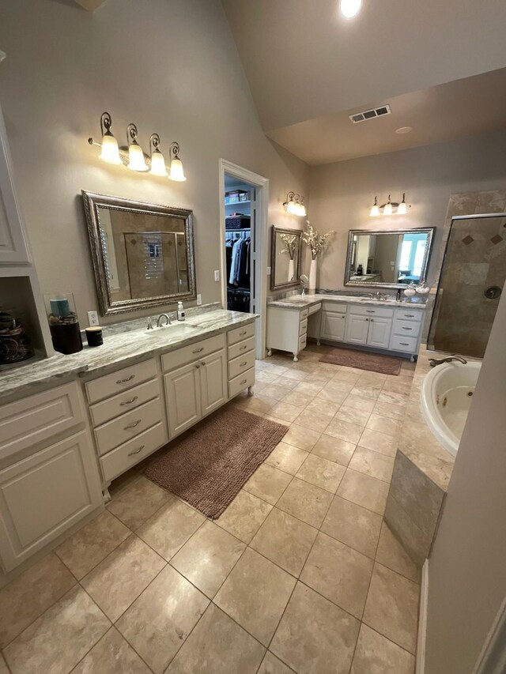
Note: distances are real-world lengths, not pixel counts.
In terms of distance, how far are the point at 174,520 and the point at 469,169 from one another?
15.3ft

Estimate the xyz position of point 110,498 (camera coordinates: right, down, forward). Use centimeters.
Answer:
(-88, 100, 170)

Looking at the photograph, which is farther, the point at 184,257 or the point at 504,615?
the point at 184,257

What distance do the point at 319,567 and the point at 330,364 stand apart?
2.61 meters

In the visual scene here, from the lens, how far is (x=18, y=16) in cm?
138

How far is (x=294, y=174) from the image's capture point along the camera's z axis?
389cm

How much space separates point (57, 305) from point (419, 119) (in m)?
3.71

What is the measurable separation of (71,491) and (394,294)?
4320 millimetres

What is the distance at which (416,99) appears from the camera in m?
2.41

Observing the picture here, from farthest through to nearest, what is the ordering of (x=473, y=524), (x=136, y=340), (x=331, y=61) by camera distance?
(x=331, y=61), (x=136, y=340), (x=473, y=524)

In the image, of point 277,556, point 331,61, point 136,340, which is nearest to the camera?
point 277,556

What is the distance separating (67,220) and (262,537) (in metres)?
2.17

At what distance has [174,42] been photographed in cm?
209

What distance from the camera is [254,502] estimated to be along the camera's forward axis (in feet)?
5.56

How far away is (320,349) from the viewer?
14.1 ft

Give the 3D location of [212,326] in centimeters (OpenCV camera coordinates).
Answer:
(-34, -9, 228)

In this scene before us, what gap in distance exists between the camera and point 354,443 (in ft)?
7.20

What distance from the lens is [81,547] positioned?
143 cm

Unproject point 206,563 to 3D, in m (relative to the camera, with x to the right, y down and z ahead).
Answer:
(-0.23, 1.12, 1.36)

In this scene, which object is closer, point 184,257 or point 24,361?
point 24,361

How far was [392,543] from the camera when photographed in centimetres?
146

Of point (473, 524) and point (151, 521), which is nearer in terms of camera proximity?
point (473, 524)

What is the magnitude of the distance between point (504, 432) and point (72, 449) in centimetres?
174
